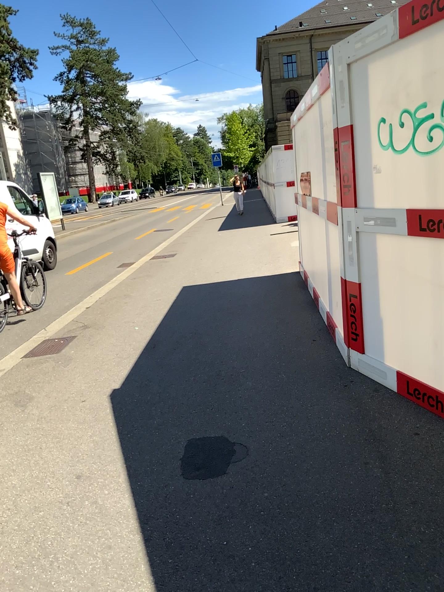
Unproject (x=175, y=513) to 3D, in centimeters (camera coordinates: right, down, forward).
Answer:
(-21, 97, 217)

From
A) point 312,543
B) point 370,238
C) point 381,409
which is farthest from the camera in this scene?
point 370,238

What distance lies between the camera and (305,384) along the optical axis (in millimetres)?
3350

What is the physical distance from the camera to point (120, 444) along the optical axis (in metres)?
2.83

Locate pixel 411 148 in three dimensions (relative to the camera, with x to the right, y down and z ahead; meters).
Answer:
(0.98, -0.76, 2.55)

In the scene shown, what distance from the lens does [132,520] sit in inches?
85.1

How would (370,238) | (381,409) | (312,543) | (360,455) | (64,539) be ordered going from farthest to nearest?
1. (370,238)
2. (381,409)
3. (360,455)
4. (64,539)
5. (312,543)

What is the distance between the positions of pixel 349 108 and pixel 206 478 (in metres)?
2.28

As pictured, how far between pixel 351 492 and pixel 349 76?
2335 mm

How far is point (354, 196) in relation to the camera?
123 inches

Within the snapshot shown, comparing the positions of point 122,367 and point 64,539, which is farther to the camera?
point 122,367

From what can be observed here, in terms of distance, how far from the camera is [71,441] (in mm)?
2963

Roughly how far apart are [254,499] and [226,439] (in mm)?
558

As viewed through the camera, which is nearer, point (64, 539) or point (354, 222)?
point (64, 539)

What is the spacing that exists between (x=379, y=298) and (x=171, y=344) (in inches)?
81.8

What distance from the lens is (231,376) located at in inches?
142

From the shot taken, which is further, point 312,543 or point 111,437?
point 111,437

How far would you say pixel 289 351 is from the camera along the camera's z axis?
3992 mm

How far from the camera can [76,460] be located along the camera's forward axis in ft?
8.95

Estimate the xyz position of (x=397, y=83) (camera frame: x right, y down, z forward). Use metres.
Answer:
(0.92, -1.11, 2.58)

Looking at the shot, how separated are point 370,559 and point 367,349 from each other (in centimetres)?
169

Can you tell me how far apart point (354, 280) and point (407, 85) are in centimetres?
127

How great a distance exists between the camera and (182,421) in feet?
9.91
